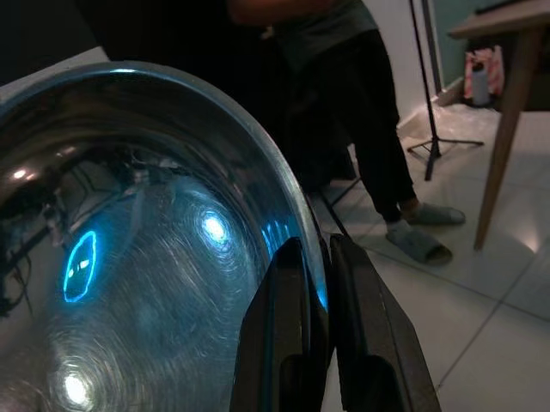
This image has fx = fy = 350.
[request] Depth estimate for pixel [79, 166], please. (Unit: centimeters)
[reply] About 14.2 cm
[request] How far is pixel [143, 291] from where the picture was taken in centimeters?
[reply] About 12.8 cm
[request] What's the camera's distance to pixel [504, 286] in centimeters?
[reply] About 97.2 cm
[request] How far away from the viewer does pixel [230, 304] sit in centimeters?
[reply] About 11.6 cm
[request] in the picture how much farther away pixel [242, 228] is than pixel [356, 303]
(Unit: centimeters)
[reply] About 4.7 cm
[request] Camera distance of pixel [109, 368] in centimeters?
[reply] About 12.2 cm
